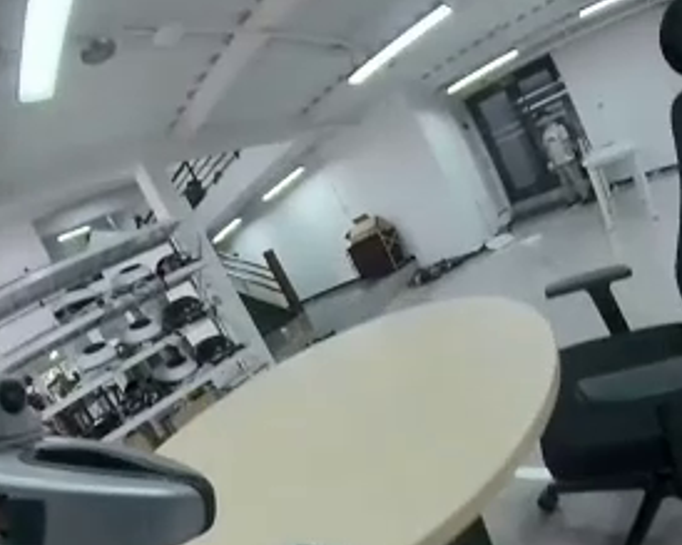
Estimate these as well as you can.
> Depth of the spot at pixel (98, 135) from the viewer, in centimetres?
283.4 cm
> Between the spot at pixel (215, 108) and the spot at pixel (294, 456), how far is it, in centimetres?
374.0 cm
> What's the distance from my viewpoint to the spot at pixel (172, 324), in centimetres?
262.5 cm
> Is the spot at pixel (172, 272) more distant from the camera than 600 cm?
no
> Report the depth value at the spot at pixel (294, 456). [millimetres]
498 mm
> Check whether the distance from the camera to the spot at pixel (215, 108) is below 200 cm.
no
